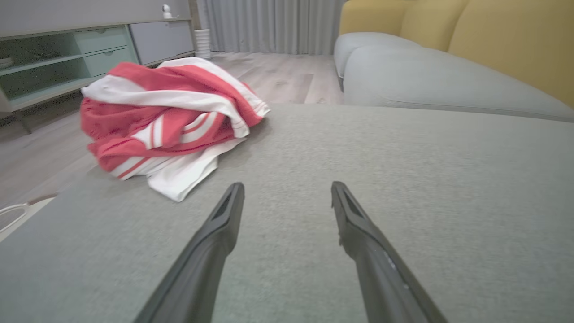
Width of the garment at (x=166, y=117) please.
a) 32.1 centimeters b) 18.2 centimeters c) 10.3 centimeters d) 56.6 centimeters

b

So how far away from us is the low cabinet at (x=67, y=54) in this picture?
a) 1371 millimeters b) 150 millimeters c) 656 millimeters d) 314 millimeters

a

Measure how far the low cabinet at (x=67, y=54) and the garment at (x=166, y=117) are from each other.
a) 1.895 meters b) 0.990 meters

a

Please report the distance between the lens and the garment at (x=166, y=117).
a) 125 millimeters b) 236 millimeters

b

